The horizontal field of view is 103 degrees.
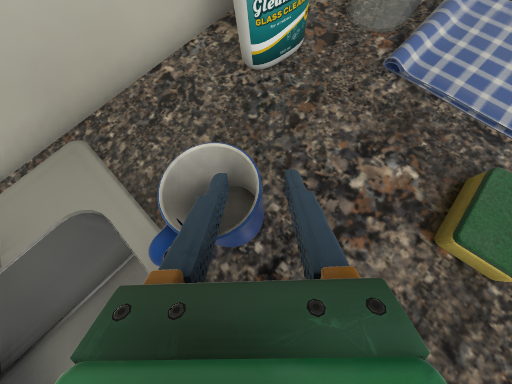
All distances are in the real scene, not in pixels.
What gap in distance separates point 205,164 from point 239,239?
0.248 feet

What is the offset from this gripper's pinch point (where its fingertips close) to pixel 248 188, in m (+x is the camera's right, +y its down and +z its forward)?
(-0.009, 0.005, 0.069)

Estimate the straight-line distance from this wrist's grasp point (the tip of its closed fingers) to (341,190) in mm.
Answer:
127

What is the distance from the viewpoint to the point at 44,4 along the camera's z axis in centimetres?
21.5

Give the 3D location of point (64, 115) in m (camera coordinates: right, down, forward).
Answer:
(-0.273, -0.109, 0.291)

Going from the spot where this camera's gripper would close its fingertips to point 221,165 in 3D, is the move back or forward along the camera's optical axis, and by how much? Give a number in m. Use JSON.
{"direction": "forward", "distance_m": 0.030}

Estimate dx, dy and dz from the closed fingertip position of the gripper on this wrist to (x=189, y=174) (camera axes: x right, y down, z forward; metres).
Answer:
(-0.061, -0.007, 0.019)

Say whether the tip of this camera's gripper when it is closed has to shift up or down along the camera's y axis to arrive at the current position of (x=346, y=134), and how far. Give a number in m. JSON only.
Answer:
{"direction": "up", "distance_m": 0.066}

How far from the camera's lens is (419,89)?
281mm

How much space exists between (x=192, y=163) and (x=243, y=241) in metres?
0.090

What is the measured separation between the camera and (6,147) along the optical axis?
0.878 ft

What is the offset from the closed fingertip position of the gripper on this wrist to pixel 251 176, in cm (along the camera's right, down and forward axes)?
(-0.4, -0.5, 1.6)

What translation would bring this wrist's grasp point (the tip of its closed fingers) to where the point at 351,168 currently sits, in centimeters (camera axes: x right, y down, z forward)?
(11.7, -2.0, 8.3)

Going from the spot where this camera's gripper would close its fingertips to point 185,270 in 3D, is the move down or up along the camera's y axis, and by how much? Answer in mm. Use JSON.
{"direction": "down", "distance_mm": 40}

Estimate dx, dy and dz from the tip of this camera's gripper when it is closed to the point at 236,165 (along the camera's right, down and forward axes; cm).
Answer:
(-1.8, -1.5, 2.3)

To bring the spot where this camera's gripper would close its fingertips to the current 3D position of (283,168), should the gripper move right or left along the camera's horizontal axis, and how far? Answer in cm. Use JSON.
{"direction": "right", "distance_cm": 3.5}

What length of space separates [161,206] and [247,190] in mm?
112

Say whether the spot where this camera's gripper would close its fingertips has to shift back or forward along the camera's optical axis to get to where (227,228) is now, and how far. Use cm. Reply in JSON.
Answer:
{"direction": "forward", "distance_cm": 6.4}

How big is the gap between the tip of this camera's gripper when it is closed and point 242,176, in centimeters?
4.5

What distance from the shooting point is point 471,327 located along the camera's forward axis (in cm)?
19.1
